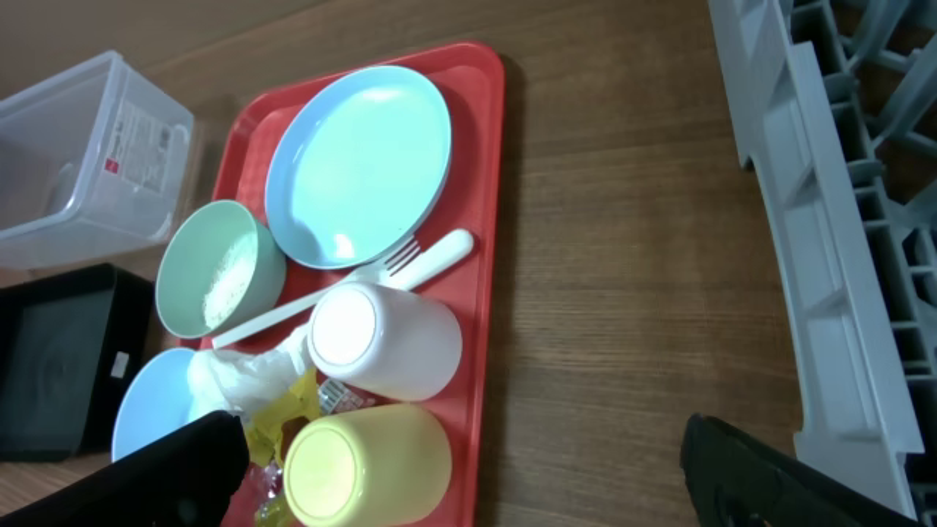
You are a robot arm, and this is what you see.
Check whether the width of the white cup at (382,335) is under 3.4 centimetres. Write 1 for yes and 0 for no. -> 0
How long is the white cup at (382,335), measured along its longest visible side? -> 10.0 centimetres
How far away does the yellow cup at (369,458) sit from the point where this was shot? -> 24.3 centimetres
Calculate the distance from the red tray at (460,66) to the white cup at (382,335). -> 25.5 centimetres
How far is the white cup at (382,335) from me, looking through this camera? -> 25.7 centimetres
